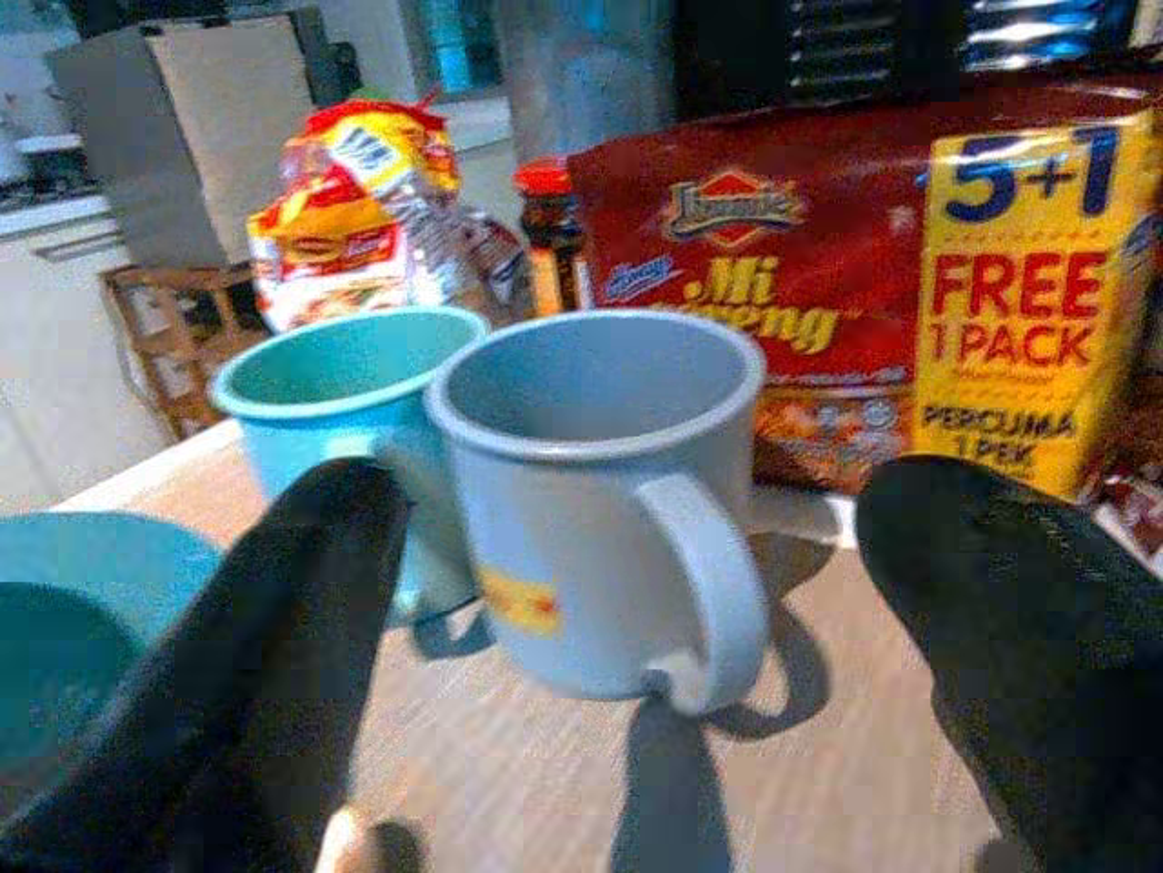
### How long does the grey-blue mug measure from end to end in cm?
10.6

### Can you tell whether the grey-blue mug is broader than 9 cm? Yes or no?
no

